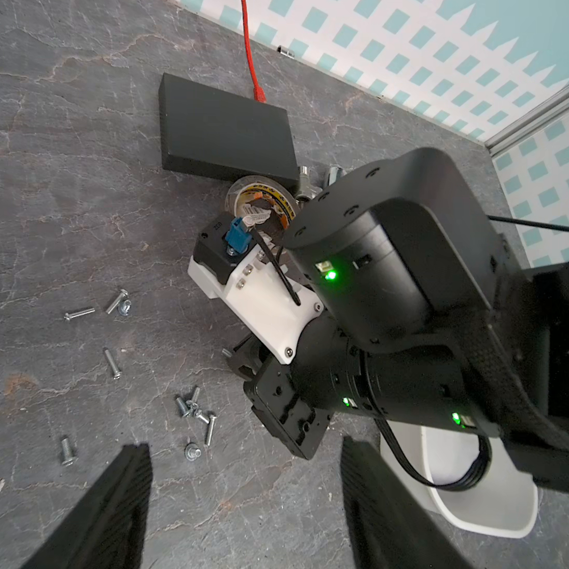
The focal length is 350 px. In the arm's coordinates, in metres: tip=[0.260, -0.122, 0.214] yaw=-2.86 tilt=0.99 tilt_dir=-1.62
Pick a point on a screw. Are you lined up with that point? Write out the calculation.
Screw: pixel (68, 458)
Spot straight below the gripper: (123, 454)
Gap right in the image ≈ -0.037 m
Gap up in the image ≈ -0.002 m
Image right, in the arm's axes = (cos(yaw), sin(yaw)) = (cos(-2.86), sin(-2.86)) = (-0.961, -0.278)
Image up, in the arm's axes = (-sin(yaw), cos(yaw)) = (0.278, -0.961)
Move = gap right · image right + gap up · image up = -0.037 · (-0.961, -0.278) + (-0.002) · (0.278, -0.961) = (0.035, 0.012) m
Goal = tip + move = (0.260, -0.122) + (0.035, 0.012) = (0.295, -0.110) m
Length of the move = √(0.035² + 0.012²) = 0.037 m
Lined up (within 0.02 m)? 0.037 ≥ 0.02, so no
